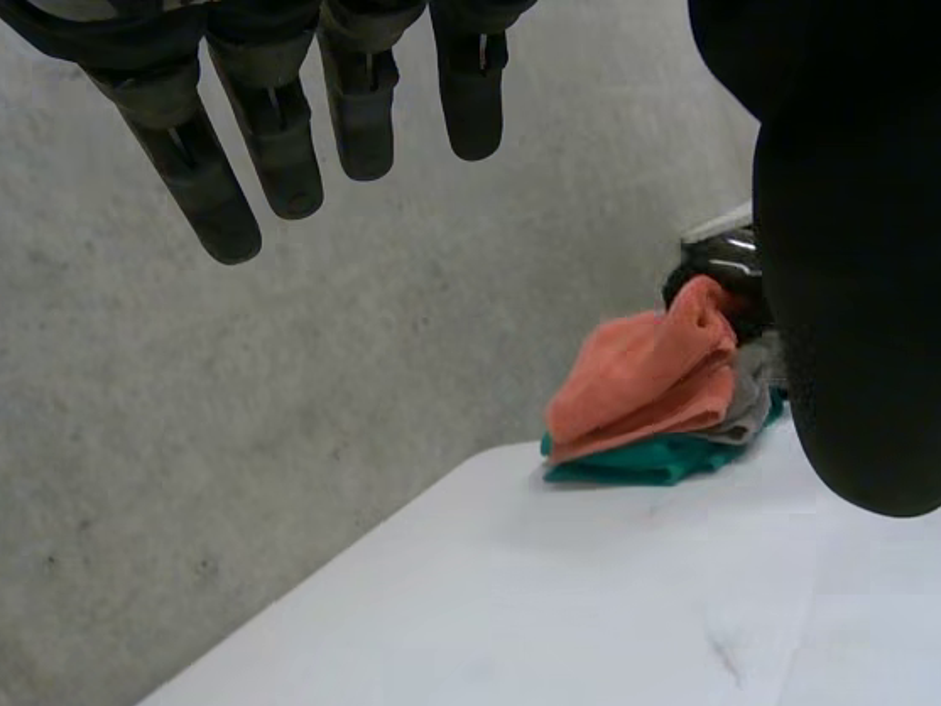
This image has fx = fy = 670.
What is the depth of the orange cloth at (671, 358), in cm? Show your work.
Actual span ≈ 16.8 cm
Opposite edges: (562, 385), (735, 344)
Span in the image = √((735 − 562)² + (385 − 344)²) = 178 px
Depth = focal length × actual span ÷ span in the image = 670 × 16.8 ÷ 178 = 63.2 cm
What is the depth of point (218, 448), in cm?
69.5
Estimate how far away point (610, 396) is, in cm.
61.4
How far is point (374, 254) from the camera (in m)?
0.900
